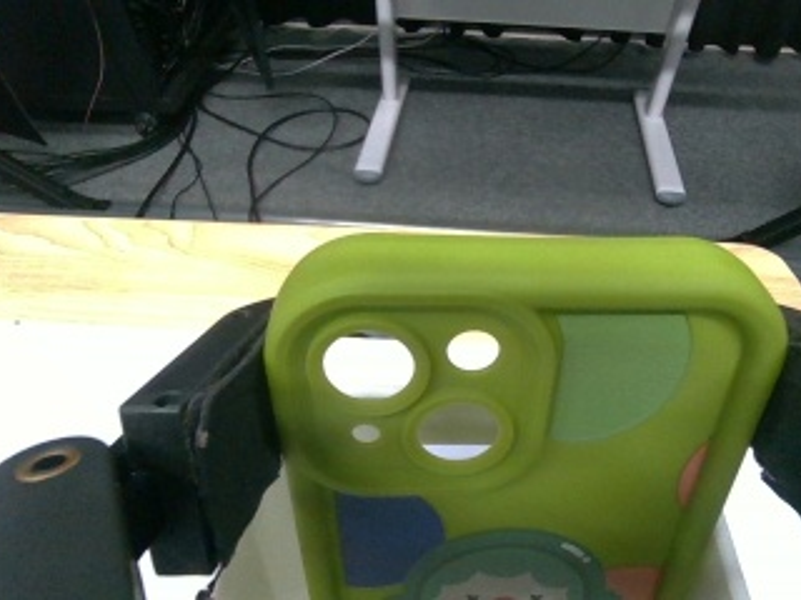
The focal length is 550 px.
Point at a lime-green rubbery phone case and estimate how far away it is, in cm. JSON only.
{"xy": [521, 381], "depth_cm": 7.9}
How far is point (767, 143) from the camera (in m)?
1.551
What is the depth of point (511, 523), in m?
0.091
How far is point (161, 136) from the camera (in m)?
1.451
